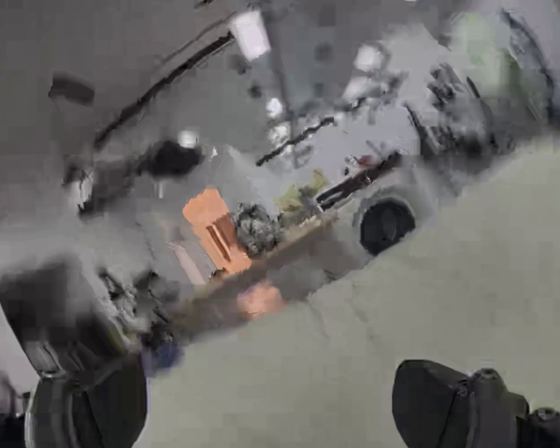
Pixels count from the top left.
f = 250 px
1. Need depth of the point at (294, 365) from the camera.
51.2 cm.
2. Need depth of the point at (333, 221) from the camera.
142.7 cm.
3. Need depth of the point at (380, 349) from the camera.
45.9 cm.
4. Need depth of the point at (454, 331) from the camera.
40.0 cm.
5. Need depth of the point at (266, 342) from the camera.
67.7 cm.
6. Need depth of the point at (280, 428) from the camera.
32.8 cm.
